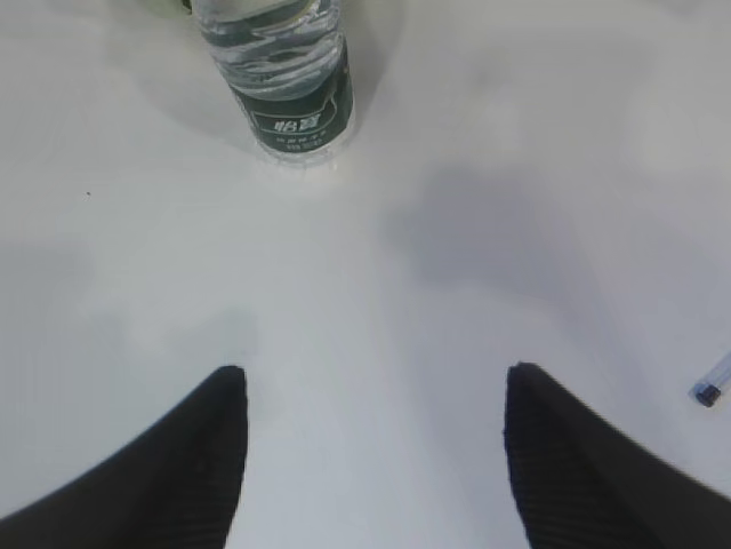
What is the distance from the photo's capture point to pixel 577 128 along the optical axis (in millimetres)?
330

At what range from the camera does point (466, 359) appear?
0.298 meters

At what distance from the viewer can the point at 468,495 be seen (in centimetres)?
28.0

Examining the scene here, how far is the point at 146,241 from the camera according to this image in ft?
1.066

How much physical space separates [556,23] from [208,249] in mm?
252

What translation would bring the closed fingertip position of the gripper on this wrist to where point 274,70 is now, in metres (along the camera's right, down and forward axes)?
(-0.041, -0.110, 0.117)

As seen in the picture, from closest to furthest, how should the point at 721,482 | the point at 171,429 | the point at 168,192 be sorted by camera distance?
the point at 171,429, the point at 721,482, the point at 168,192

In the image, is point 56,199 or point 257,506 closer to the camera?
point 257,506

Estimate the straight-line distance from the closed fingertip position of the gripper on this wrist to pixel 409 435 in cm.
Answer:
18.0

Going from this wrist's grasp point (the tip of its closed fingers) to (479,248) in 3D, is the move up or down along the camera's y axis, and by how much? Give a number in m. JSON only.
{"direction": "up", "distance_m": 0.036}

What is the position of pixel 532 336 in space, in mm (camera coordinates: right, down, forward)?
(89, 43, 299)

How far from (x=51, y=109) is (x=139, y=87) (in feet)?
0.183

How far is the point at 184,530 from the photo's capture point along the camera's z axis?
0.278 feet

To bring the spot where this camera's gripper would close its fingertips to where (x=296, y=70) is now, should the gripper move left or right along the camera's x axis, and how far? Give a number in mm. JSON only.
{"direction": "left", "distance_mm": 32}

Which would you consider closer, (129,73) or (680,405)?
(680,405)

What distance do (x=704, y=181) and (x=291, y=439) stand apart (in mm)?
267

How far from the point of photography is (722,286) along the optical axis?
0.991 feet

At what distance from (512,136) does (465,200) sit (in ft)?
0.161

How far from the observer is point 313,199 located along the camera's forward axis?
12.86 inches

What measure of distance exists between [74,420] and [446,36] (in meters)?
0.307

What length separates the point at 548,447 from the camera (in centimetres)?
9.5

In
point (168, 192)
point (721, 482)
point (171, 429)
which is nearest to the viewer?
point (171, 429)

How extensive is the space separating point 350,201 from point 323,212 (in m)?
0.016

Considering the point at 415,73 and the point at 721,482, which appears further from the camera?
the point at 415,73

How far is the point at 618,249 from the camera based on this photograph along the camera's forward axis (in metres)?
0.310

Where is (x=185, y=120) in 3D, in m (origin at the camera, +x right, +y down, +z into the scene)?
(-0.110, -0.083, 0.345)

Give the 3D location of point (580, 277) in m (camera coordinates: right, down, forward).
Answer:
(0.117, 0.012, 0.307)
